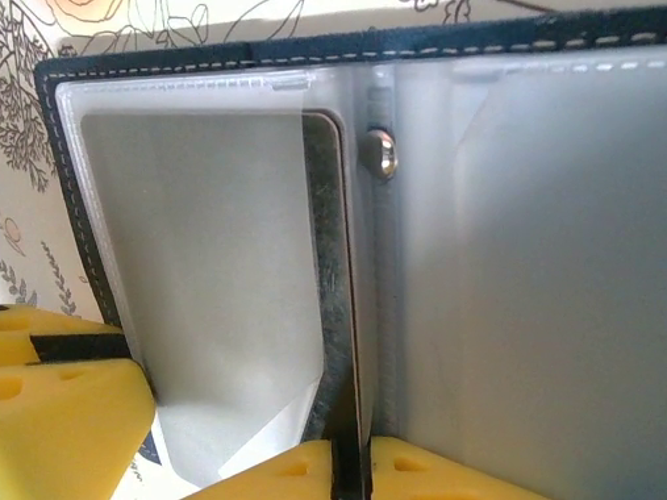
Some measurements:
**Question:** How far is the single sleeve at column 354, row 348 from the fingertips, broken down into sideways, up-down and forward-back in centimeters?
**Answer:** 0.0 right, 2.6 up and 0.2 back

